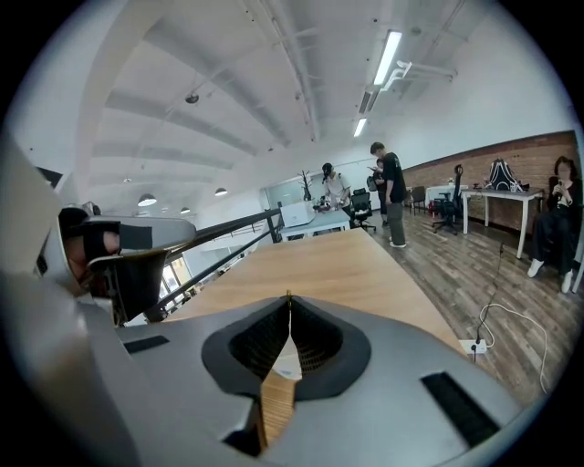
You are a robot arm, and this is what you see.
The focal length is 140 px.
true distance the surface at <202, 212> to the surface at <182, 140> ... 15.3 feet
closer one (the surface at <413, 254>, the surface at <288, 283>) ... the surface at <288, 283>
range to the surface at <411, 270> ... 4.5 feet
